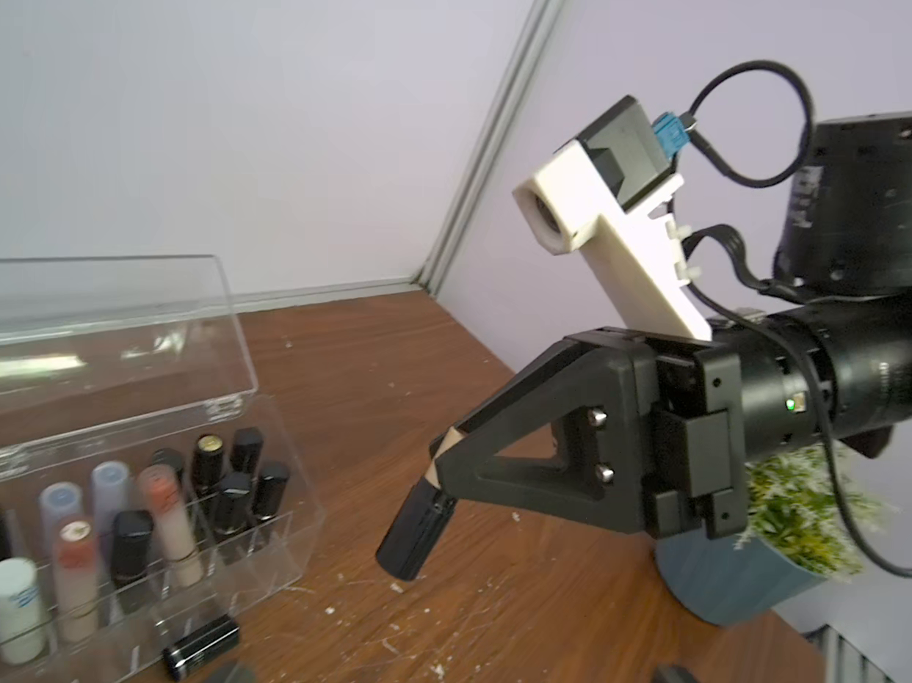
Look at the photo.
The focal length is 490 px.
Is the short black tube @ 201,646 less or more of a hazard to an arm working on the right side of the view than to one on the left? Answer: less
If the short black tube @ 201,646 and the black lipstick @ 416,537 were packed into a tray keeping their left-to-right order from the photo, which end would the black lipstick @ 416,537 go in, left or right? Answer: right
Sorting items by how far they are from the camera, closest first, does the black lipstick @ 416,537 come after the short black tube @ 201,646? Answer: no
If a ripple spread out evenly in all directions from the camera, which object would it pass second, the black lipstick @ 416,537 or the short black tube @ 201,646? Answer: the short black tube
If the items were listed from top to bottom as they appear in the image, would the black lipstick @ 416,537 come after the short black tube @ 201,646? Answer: no
